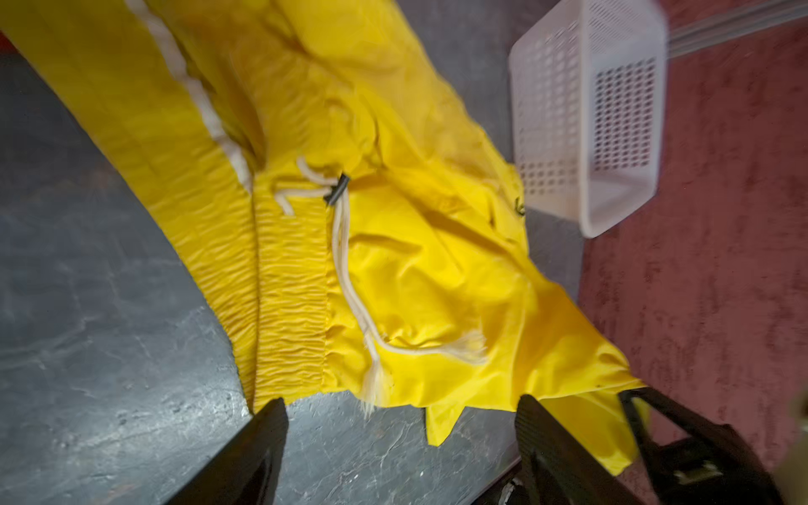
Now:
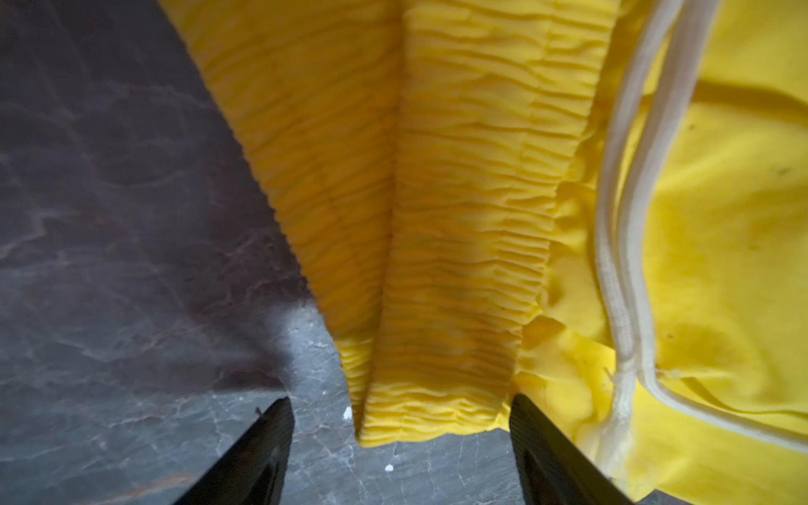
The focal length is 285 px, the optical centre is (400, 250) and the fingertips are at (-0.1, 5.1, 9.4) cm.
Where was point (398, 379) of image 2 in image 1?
[269, 366]
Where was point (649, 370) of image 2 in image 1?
[378, 335]
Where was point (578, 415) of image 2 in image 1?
[360, 368]
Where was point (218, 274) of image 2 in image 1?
[170, 335]
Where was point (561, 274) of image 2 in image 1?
[335, 305]
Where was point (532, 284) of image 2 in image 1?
[323, 310]
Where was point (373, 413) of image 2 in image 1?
[259, 388]
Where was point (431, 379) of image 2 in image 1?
[286, 363]
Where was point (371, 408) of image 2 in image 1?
[258, 385]
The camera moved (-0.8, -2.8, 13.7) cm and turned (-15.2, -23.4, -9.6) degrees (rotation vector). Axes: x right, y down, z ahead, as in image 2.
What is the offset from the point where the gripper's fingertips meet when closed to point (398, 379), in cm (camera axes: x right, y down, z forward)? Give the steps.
Same point in image 1: (269, 366)
Lens distortion: small
Without the rotation = (269, 366) rotated by (15.2, 23.4, 9.6) degrees = (389, 267)
Disparity in y = 267 - 379 = -112 px
Pixels from centre = 267 - 250 = 17 px
Depth = (focal length × move down - pixels from centre × move ahead) / disparity = (285 × (-2.8) - 17 × 13.7) / (-112) = (-798 - 232.9) / (-112) = -1030.9 / (-112) = 9.2 cm
Right of the camera ≈ -0.1 cm
Down from the camera ≈ 3.9 cm
Offset = (right, down, depth) - fingertips = (-0.1, 3.9, 9.2) - (-0.1, 5.1, 9.4) = (0.0, -1.2, -0.2) cm
Is that point where the fingertips would close? maybe
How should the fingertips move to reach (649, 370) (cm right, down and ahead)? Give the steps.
Same point in image 1: (378, 335)
Lens distortion: small
Without the rotation = (378, 335) rotated by (15.2, 23.4, 9.6) degrees = (489, 263)
Disparity in x = 489 - 649 = -160 px
Pixels from centre = 489 - 400 = 89 px
Depth = (focal length × move right - pixels from centre × move ahead) / disparity = (285 × (-0.8) - 89 × 13.7) / (-160) = (-228 - 1219.3) / (-160) = -1447.3 / (-160) = 9.0 cm
Right of the camera ≈ 7.8 cm
Down from the camera ≈ 3.6 cm
Offset = (right, down, depth) - fingertips = (7.8, 3.6, 9.0) - (-0.1, 5.1, 9.4) = (7.9, -1.5, -0.4) cm
Is that point where the fingertips would close? no
